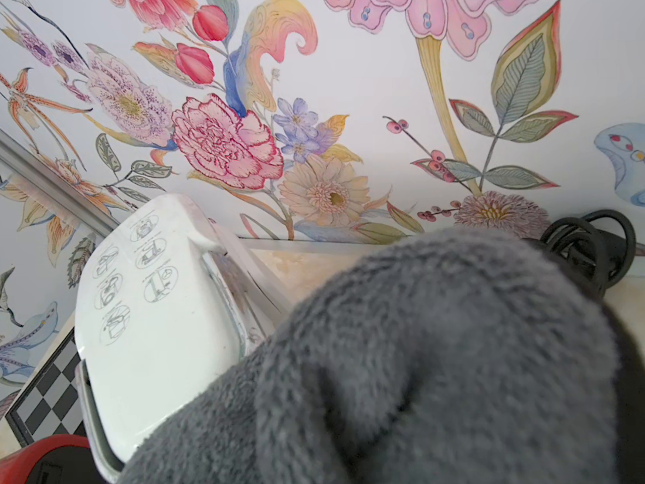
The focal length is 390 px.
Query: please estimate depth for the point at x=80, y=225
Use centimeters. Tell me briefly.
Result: 78.5 cm from the camera.
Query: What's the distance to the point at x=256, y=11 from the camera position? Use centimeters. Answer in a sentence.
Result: The camera is 31.6 cm from the point at x=256, y=11.
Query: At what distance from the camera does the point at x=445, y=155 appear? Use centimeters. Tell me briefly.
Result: Looks like 35.2 cm.
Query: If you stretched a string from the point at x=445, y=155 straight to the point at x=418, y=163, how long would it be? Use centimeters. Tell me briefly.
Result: About 2.7 cm apart.
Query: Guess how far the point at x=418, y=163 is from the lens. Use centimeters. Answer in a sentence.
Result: The point at x=418, y=163 sits about 37.1 cm away.
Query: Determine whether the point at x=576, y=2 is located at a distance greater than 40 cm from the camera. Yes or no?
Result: no
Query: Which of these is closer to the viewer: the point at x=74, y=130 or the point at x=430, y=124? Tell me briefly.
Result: Looks like the point at x=430, y=124.
